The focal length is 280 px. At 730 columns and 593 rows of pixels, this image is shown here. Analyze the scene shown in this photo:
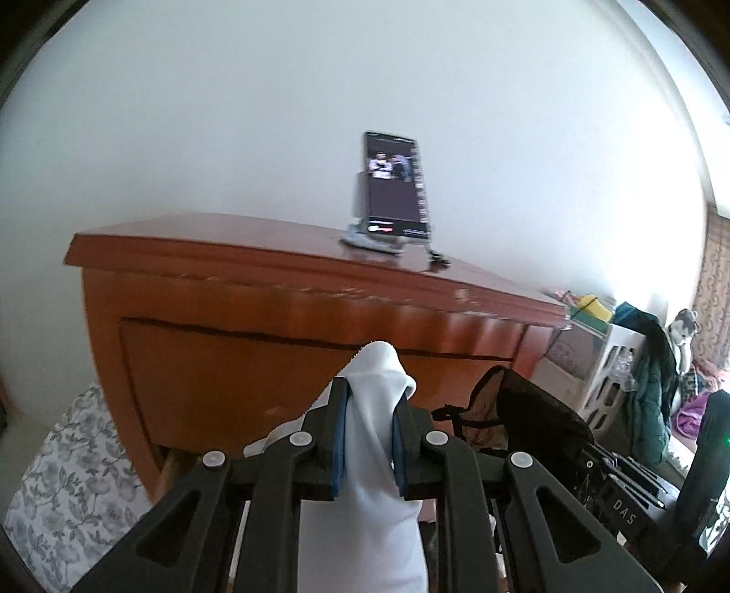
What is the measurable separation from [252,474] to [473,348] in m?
0.234

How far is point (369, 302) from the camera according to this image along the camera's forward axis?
0.218 meters

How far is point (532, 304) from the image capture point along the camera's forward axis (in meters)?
0.229

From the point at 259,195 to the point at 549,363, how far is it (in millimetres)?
881

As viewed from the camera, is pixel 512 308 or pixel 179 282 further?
pixel 512 308

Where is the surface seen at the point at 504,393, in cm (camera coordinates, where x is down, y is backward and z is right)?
(7.1, -21.8, 12.3)

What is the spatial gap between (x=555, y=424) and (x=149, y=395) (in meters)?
0.359

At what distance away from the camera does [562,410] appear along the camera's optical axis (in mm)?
172

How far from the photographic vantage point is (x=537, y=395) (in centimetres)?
19.3

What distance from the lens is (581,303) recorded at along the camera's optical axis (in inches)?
23.42

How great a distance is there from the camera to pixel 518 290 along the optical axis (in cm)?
26.5

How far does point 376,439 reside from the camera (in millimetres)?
95

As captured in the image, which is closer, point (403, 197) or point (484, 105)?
point (403, 197)

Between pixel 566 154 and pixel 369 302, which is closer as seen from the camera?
pixel 369 302

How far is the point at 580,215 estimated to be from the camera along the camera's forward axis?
0.686 metres

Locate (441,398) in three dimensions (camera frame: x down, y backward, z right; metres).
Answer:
(0.086, -0.270, 0.078)

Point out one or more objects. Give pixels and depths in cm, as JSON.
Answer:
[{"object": "white underwear", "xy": [369, 456], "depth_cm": 9.4}, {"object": "wooden dresser", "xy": [255, 328], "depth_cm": 20.6}, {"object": "phone", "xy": [394, 183], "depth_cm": 31.4}]

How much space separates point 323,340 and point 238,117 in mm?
538
